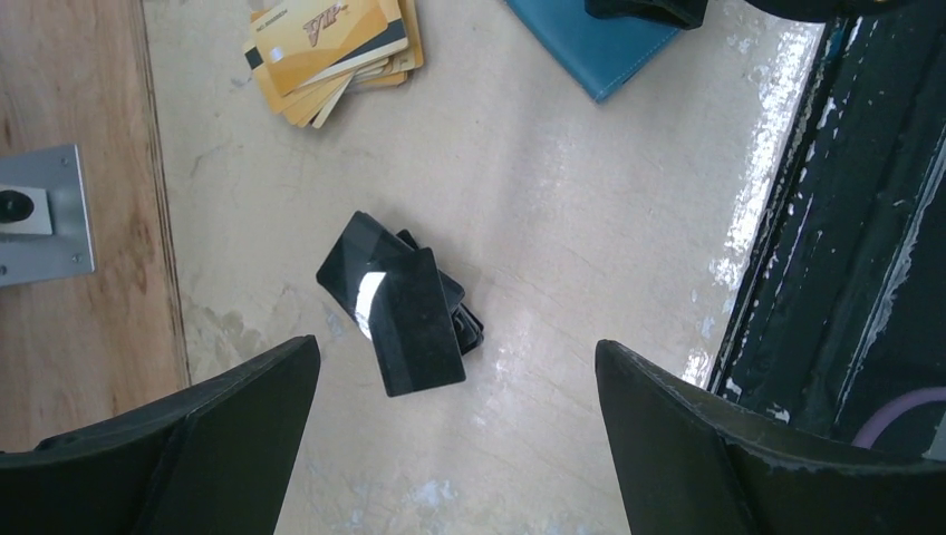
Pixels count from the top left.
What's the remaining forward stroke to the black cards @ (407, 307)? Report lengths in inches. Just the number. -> 4.0
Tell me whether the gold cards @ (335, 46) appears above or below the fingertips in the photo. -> above
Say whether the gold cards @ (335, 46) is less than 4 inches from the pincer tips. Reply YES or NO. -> NO
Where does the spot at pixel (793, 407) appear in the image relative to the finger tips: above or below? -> below
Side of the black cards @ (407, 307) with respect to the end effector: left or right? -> left
